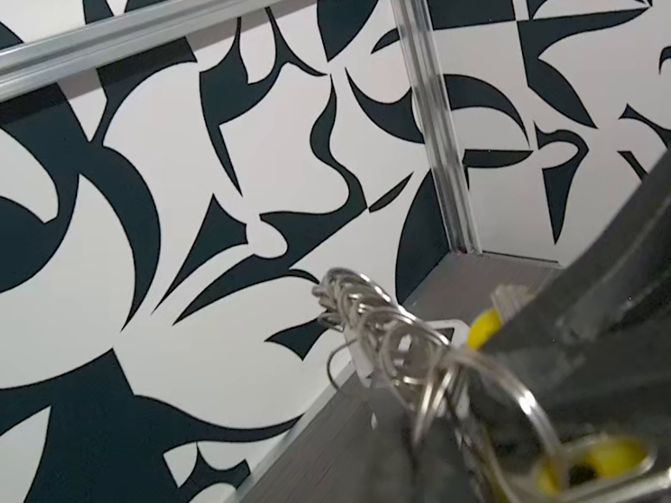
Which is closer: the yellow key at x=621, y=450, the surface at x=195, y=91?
The yellow key at x=621, y=450.

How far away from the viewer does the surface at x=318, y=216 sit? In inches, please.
27.8 in.

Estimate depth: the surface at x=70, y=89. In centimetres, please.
48.9 cm.

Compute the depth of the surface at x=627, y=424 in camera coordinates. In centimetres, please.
7.6 cm.

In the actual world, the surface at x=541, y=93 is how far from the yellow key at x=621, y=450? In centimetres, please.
69.4 cm.

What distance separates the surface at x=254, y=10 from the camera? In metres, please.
0.601 m.

